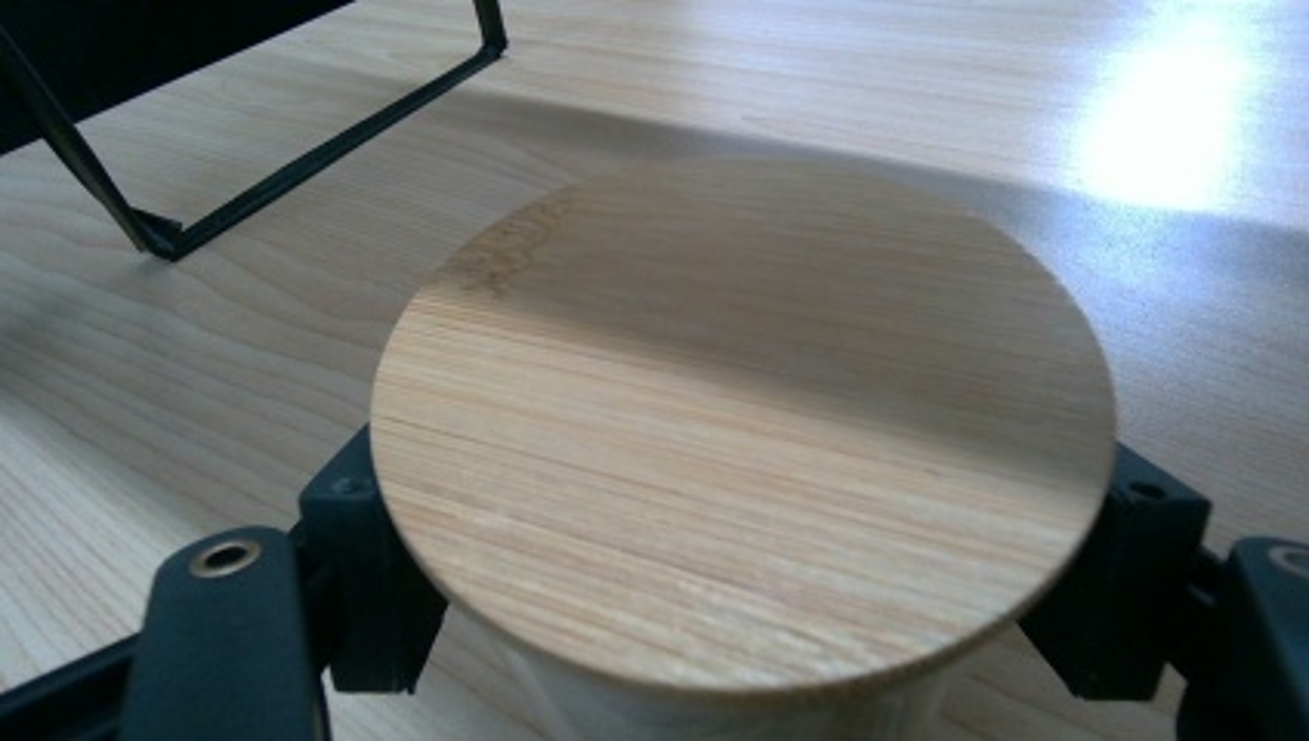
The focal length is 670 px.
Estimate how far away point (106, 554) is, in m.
0.155
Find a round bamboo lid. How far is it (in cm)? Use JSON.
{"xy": [742, 418], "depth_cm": 5.3}
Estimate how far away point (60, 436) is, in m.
0.183
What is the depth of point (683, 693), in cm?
4.0
